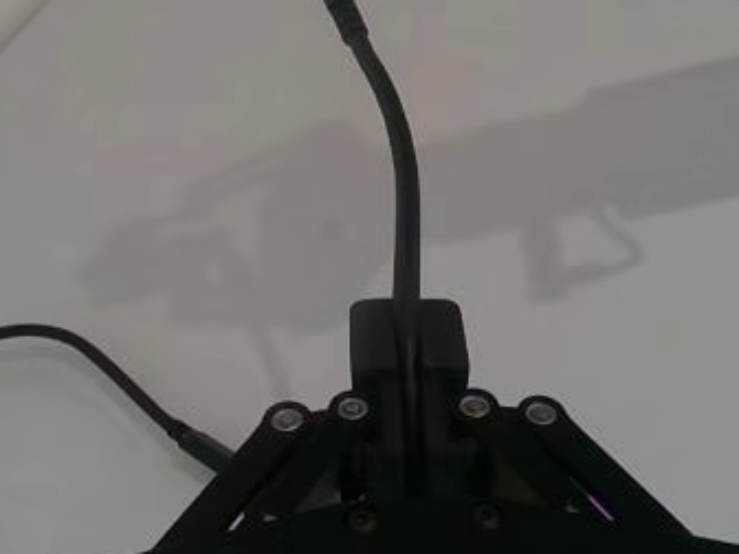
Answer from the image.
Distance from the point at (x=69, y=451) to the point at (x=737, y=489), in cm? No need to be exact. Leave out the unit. 21
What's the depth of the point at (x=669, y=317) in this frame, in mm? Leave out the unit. 284
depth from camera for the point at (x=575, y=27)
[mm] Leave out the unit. 392
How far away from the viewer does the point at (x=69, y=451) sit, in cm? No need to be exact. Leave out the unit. 29
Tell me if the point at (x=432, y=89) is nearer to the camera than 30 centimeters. Nope
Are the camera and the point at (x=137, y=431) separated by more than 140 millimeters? Yep
